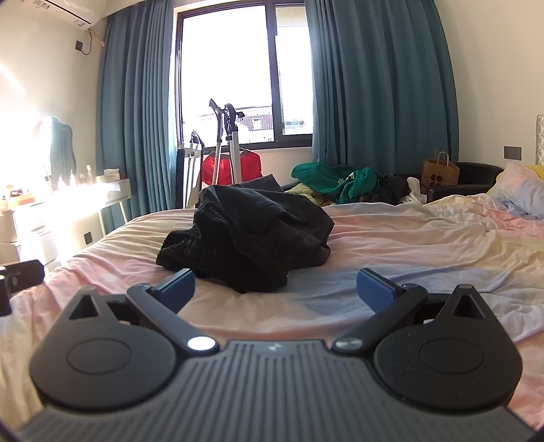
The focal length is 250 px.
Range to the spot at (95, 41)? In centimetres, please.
It's roughly 151.3 centimetres from the lens.
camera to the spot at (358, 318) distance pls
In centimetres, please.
Maybe 30.2 centimetres.
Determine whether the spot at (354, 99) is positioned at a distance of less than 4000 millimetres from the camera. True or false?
True.
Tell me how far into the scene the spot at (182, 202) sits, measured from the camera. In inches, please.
48.1 inches or so.
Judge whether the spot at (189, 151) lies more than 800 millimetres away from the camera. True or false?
True.
